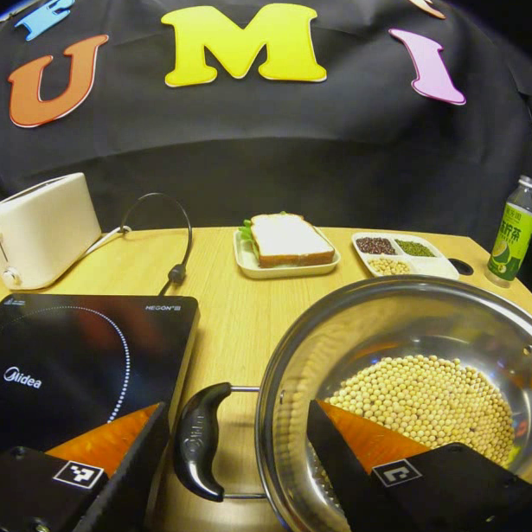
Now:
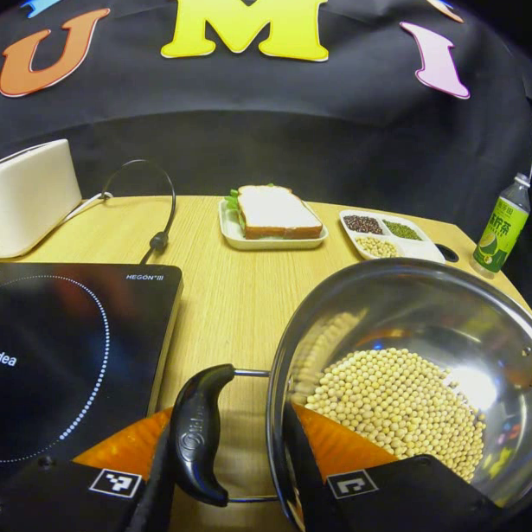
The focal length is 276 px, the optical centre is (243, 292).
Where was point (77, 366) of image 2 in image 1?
[98, 391]
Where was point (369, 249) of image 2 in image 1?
[382, 270]
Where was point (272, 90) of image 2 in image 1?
[275, 117]
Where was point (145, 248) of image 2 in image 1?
[164, 280]
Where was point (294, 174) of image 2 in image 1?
[305, 199]
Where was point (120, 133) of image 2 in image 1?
[134, 167]
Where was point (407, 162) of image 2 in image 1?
[415, 177]
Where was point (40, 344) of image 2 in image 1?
[63, 371]
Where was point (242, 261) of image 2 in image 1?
[258, 290]
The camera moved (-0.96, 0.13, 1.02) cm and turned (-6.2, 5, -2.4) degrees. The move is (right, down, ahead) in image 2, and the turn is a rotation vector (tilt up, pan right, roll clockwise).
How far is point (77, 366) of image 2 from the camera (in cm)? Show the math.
In image 1: (98, 391)
Lens distortion: too large to triangulate
Estimated depth ≈ 15.1 cm
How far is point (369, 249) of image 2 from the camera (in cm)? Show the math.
In image 1: (382, 270)
Lens distortion: too large to triangulate
Estimated depth ≈ 33.4 cm
